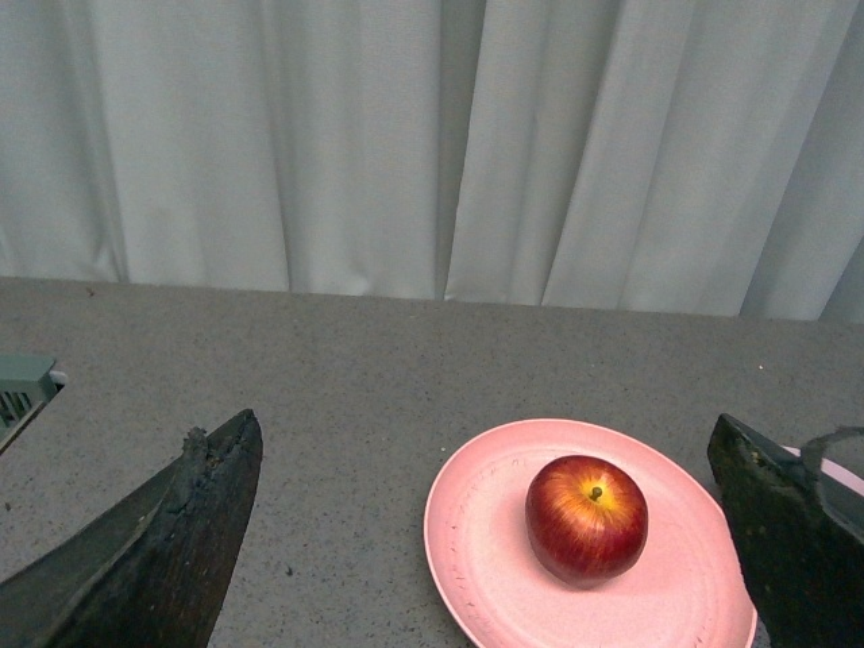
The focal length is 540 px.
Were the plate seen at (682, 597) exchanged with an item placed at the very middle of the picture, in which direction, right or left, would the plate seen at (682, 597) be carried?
left
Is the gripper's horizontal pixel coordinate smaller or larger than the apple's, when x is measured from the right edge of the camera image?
larger
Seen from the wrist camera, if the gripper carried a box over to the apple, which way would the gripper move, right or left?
right
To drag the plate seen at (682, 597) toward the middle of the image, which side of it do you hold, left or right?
left
